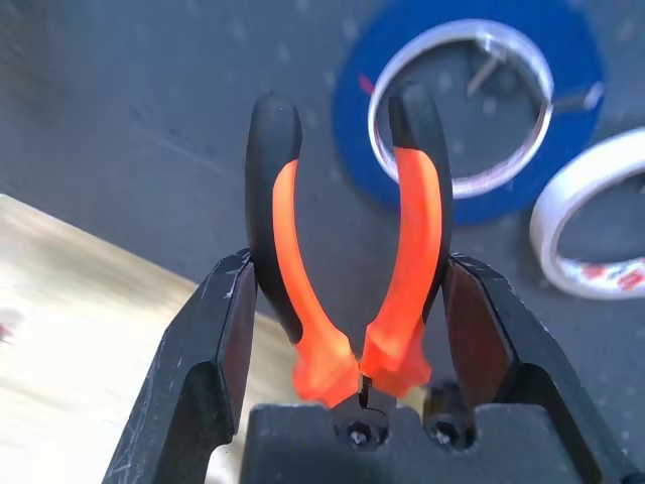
Find the real distance, not the image one, between the spot at pixel (x=44, y=96) and the spot at pixel (x=545, y=457). Give it in cm. No need to be exact.
30 centimeters.
Find the real distance, not the image one, between the spot at pixel (x=84, y=98) and the spot at pixel (x=140, y=110). Give it in cm. No need to be exact.
4 centimeters.
Find the real distance, not the image one, between the spot at pixel (x=161, y=293) and the spot at pixel (x=39, y=134). Give it in cm. No need to be exact.
14 centimeters.
So how far away from us is the spot at pixel (x=161, y=293) in this picture? Give it in cm. No need to be exact.
32 centimeters.
How much deeper does the spot at pixel (x=44, y=96) sit in the image than the spot at pixel (x=545, y=457)? Give it in cm. No need to be exact.
19 centimeters.
